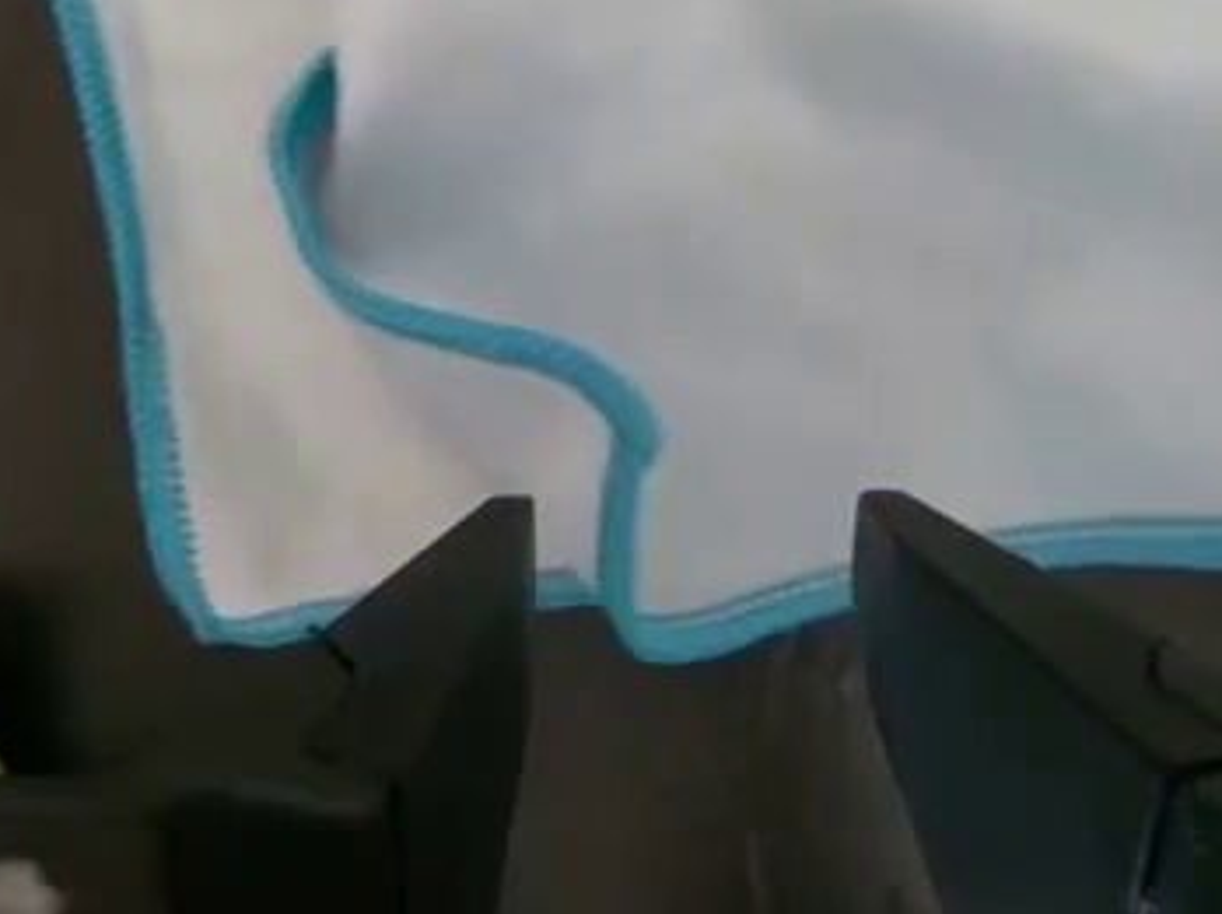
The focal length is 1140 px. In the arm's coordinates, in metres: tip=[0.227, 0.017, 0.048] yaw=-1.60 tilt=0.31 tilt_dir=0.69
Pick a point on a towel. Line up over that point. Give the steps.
Towel: pixel (852, 152)
Spot straight below the gripper: (736, 429)
Error right in the image: about 0.015 m
Error up in the image: about 0.038 m
Image right, in the arm's axes = (cos(yaw), sin(yaw)) = (cos(-1.60), sin(-1.60)) = (-0.029, -1.000)
Image up, in the arm's axes = (-sin(yaw), cos(yaw)) = (1.000, -0.029)
Move = error right * image right + error up * image up = 0.015 * (-0.029, -1.000) + 0.038 * (1.000, -0.029) = (0.038, -0.016) m
Target = tip + move = (0.227, 0.017) + (0.038, -0.016) = (0.265, 0.001) m
Distance to move = sqrt(0.038^2 + (-0.016)^2) = 0.041 m
Lined up to begin with (within 0.02 m)? 0.041 >= 0.02, so no
